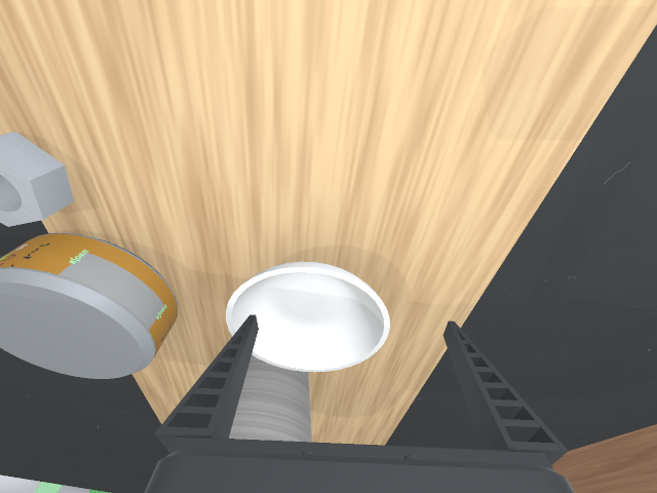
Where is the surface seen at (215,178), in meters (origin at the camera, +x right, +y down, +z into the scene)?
(-0.050, -0.030, 0.121)

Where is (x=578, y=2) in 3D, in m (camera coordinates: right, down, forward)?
(0.076, -0.074, 0.083)

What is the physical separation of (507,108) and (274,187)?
3.77 inches

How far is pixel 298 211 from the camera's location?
129mm

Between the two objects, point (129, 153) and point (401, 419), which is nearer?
point (129, 153)

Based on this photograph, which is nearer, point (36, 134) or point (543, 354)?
point (36, 134)

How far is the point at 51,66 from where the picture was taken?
0.319 ft

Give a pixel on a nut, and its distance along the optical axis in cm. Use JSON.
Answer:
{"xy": [31, 181], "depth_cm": 10.6}

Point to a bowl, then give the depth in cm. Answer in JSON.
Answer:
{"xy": [310, 316], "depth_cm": 16.8}

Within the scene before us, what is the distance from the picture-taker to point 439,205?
0.411ft

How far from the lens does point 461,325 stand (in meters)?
0.175

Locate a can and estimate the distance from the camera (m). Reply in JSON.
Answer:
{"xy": [82, 306], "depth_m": 0.121}

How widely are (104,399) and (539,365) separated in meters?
0.374

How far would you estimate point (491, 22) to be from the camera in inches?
3.41

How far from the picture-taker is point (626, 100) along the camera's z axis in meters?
0.100

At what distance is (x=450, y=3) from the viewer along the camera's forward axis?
8.4cm

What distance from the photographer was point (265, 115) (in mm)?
105

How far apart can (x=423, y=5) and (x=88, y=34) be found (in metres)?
0.110

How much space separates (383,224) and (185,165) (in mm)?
92
